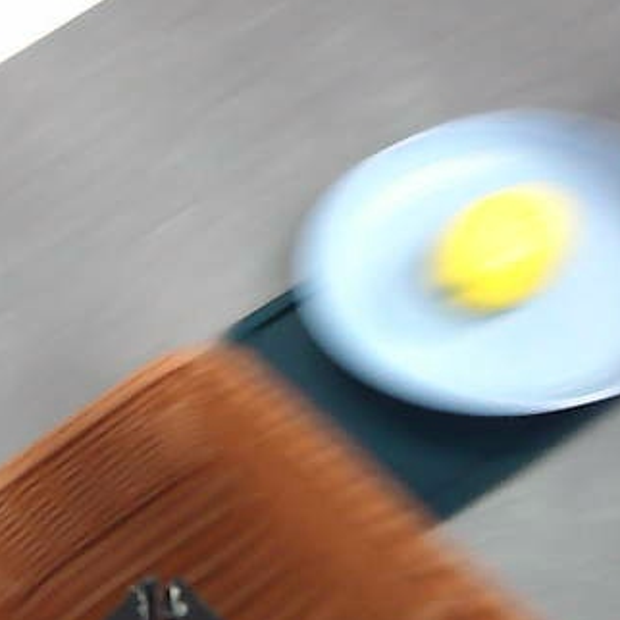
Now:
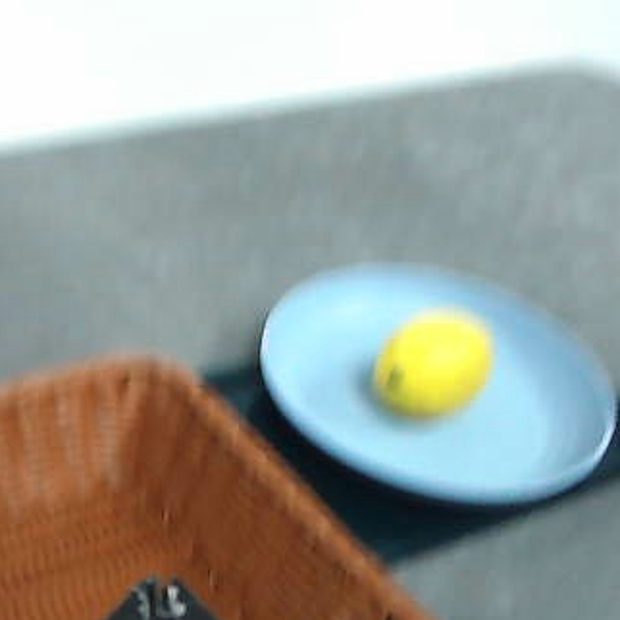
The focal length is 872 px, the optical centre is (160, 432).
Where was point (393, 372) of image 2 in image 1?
[456, 272]
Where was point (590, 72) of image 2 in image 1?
out of view
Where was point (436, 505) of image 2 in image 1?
[522, 411]
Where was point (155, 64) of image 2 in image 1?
out of view
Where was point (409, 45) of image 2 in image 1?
out of view
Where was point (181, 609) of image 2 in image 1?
on the gripper
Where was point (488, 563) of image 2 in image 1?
[584, 469]
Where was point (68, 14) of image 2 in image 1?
out of view
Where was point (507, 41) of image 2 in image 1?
out of view
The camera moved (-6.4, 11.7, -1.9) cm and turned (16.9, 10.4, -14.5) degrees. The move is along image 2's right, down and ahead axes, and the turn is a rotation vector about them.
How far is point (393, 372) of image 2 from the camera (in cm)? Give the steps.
In image 1: (456, 272)
Lens distortion: small
Corrected for the turn = (456, 272) rotated by (-16.9, -10.4, 14.5) degrees = (286, 587)
Parallax in y = 587 - 372 = 215 px
Pixels from centre = 587 - 432 = 155 px
Depth = (focal length * move down - pixels from centre * move ahead) / parallax = (872 * 11.7 - 155 * (-1.9)) / 215 = (10202.4 - (-294.5)) / 215 = 10496.9 / 215 = 48.8 cm
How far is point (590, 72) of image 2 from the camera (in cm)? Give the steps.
In image 1: out of view, so can't triangulate
Estimated depth ~ 107.3 cm
